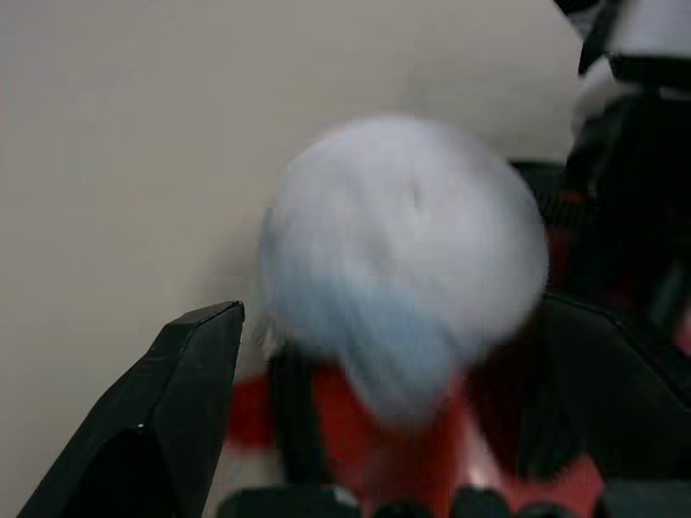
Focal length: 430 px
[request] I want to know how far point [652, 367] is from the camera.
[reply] 6.6 cm
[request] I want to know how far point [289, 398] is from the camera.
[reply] 10.7 cm
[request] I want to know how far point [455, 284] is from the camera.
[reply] 9.5 cm
